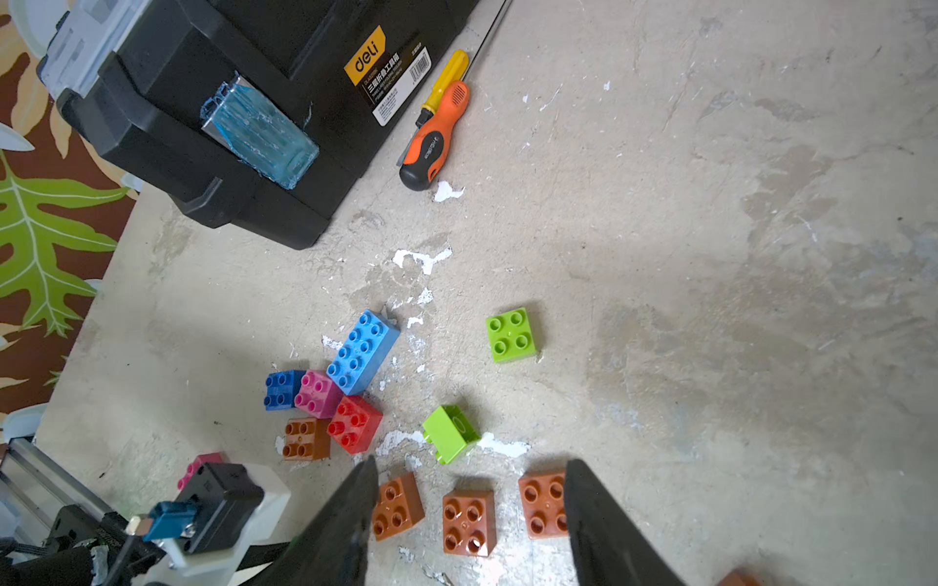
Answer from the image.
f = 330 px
If a robot sorting these two by position mixed up its rule and ordered them left-to-right instead of right-to-left, which comes first, the lime brick at (509, 326) or the pink brick at (320, 395)?
=> the pink brick
Suppose two copies of the pink brick at (320, 395) slid sideways at the same speed in opposite directions. Which way, right or left, is the one that exits the photo last going?
=> right
